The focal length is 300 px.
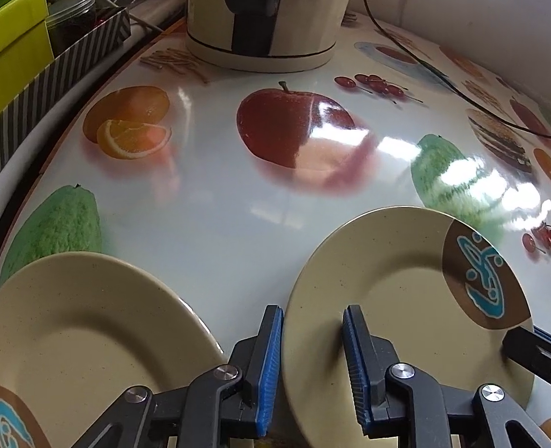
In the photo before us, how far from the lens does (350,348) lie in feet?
0.299

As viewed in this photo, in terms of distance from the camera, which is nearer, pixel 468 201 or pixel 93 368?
pixel 93 368

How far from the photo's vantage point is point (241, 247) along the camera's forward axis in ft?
0.478

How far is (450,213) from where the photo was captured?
175 millimetres

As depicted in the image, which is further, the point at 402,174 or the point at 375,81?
the point at 375,81

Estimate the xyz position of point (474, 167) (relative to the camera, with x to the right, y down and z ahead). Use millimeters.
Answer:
(164, -50, 206)

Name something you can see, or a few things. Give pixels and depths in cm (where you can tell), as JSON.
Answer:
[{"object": "striped box", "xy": [68, 86]}, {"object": "fruit-print table", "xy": [223, 204], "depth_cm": 15.6}]

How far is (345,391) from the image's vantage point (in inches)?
4.12

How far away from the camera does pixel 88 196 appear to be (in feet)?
0.482

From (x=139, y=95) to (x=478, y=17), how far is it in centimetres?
46.5

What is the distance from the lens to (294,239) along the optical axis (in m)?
0.151

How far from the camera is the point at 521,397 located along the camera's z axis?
98 mm

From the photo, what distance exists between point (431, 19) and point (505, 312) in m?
0.424

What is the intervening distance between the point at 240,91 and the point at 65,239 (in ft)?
0.502

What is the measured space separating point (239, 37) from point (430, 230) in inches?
7.48

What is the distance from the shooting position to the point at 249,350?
9.1cm

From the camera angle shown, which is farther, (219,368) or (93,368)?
(93,368)

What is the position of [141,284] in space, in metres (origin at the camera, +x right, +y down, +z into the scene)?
(-0.055, 0.024, 0.111)
